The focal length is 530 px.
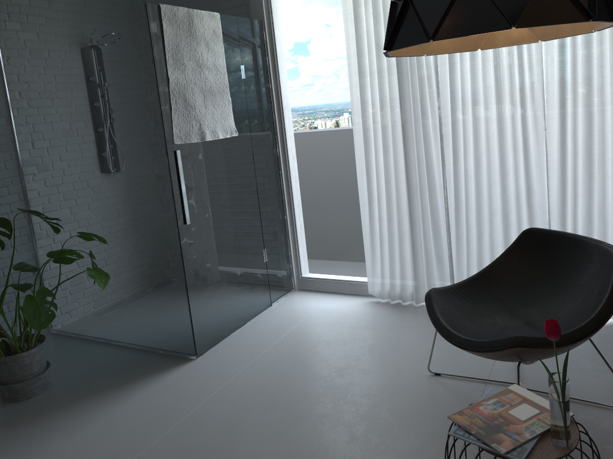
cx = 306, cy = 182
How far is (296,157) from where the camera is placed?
161 inches

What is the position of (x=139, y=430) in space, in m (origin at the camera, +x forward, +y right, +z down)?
(2.54, -0.80, 1.19)

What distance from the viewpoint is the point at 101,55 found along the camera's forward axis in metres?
3.14

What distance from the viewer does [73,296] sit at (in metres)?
3.70

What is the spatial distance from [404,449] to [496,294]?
95 cm

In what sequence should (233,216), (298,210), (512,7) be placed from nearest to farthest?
1. (512,7)
2. (233,216)
3. (298,210)

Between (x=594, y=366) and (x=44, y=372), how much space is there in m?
2.96

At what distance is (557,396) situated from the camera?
1453 millimetres

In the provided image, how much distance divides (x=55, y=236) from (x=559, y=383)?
10.8 ft

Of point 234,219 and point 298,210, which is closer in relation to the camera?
point 234,219

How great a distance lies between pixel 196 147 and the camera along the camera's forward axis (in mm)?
3244

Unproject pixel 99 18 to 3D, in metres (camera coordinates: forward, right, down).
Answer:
(3.09, -1.21, -0.96)

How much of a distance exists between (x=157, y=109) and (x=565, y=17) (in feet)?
7.62

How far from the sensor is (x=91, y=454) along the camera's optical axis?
2387mm

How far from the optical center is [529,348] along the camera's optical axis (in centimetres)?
206

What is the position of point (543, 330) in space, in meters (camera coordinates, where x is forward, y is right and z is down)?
(2.45, 1.10, 0.69)

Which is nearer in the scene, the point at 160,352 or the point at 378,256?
the point at 160,352

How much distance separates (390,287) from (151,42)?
89.6 inches

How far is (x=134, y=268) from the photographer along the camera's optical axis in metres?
3.33

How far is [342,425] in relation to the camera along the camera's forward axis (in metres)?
2.40

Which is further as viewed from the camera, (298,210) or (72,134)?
(298,210)

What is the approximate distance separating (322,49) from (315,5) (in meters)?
0.32

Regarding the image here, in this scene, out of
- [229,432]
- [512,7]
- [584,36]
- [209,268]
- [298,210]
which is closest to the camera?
[512,7]
